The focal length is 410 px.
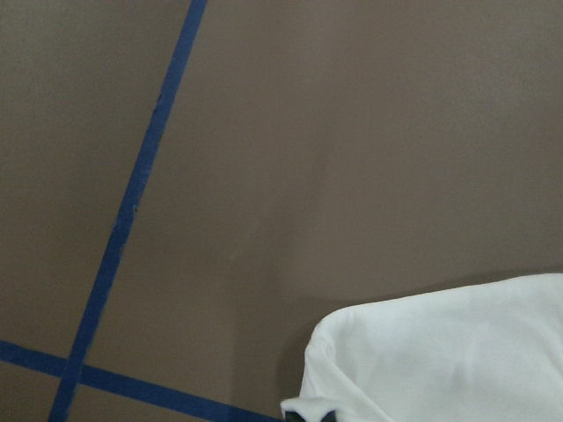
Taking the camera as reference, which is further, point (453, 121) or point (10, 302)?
point (453, 121)

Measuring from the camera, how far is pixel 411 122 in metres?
0.248

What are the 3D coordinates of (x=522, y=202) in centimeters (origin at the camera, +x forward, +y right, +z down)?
(24.0, 14.1, -0.6)

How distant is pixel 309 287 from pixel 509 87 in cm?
17.6

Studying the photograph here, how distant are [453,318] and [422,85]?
14.0 centimetres

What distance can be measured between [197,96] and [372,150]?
111 mm

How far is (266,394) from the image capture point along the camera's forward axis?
0.711 ft

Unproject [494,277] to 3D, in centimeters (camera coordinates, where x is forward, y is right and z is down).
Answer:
(23.1, 12.0, 3.6)

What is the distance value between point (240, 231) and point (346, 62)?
0.124 m

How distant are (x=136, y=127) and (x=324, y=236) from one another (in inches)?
5.06

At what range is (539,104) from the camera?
0.828 ft

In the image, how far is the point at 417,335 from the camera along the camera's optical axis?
8.78 inches

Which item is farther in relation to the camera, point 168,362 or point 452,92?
point 452,92

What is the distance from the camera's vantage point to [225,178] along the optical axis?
0.786 ft

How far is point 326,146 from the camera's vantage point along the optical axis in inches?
9.63

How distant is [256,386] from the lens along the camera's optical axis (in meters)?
0.217

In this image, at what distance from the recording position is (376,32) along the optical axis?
0.260 m

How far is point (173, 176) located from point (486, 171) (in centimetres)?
18.5

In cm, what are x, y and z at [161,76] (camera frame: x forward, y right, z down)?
(25.2, -7.4, -8.4)

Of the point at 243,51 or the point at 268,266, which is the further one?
the point at 243,51

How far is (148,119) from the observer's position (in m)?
0.246
